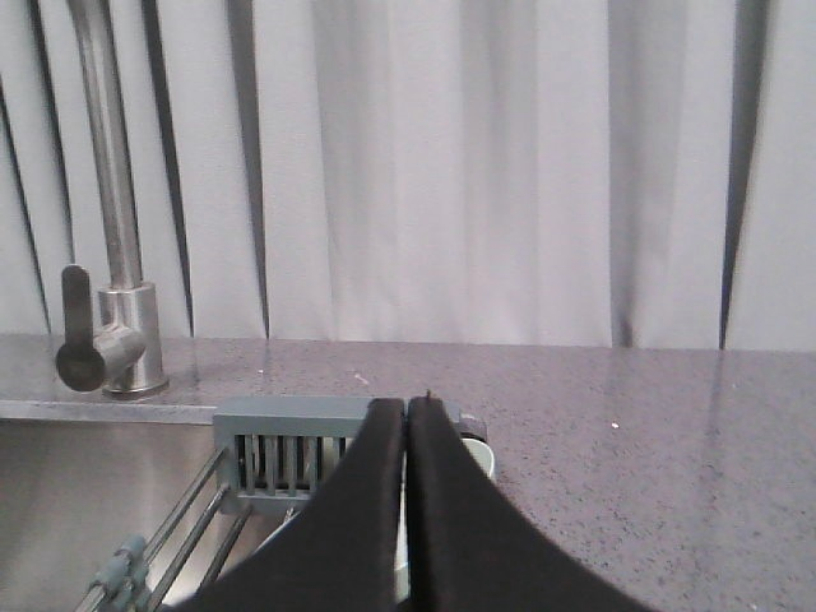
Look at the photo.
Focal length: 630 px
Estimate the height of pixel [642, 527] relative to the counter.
Its height is 0 mm.
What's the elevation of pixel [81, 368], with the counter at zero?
It's 47 mm up.
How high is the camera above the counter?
It's 218 mm up.
